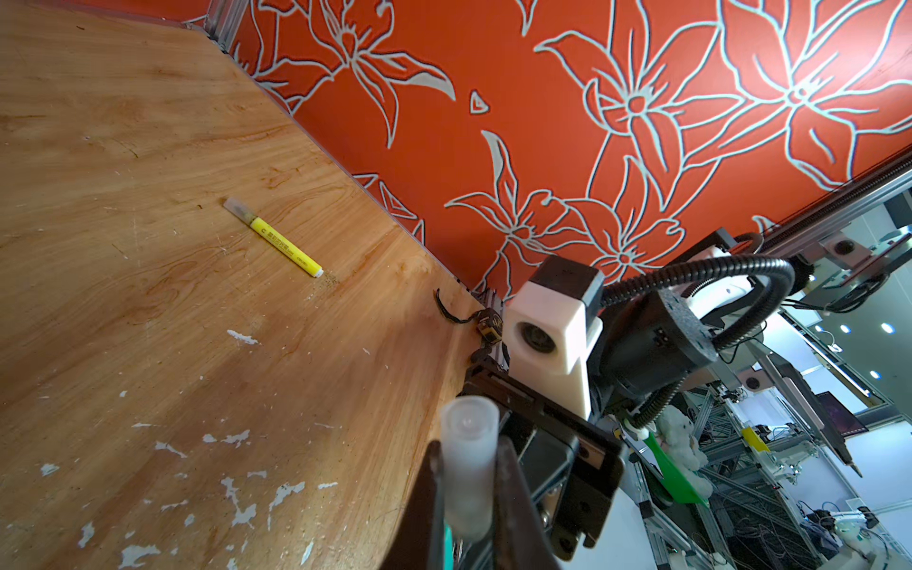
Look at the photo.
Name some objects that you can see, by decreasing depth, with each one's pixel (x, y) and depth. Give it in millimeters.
- white plush toy: [675, 430], 1182 mm
- yellow highlighter pen: [233, 205], 388 mm

